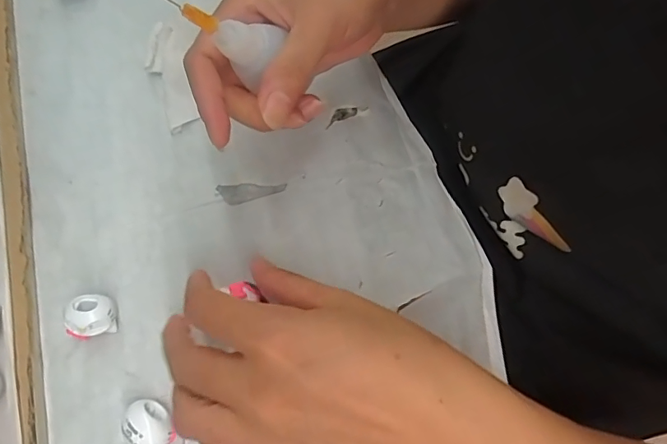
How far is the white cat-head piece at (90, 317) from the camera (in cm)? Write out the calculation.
Edges: (64, 317), (117, 317)
Physical size ≈ 2.7 cm
Size in the image = 117 - 64 = 53 px
Focal length ≈ 470 px
Distance = focal length × physical size / size in the image = 470 × 2.7 / 53 = 23.9 cm
